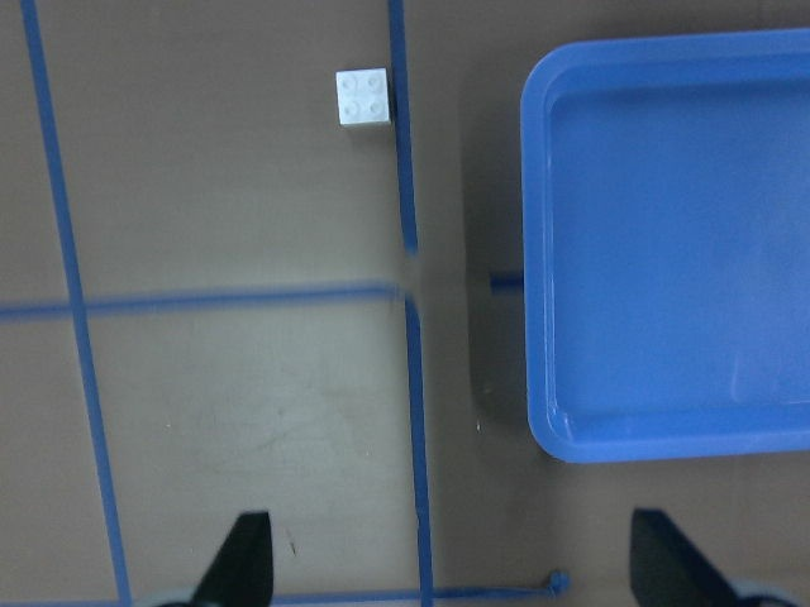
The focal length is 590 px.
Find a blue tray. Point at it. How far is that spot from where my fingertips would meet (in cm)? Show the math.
Where the fingertips would meet: pixel (453, 516), depth ~ 16.0 cm
Blue tray: pixel (667, 144), depth ~ 39.5 cm
Forward = object depth - fingertip depth = 39.5 - 16.0 = 23.5 cm
Right of the fingertips ~ 16.2 cm
Down from the fingertips ~ -16.6 cm
Straight-line distance = sqrt(forward**2 + right**2 + down**2) = sqrt(23.5**2 + 16.2**2 + (-16.6)**2) = 33.0 cm
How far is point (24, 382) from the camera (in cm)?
43.6
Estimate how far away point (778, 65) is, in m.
0.372
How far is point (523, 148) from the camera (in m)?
0.367
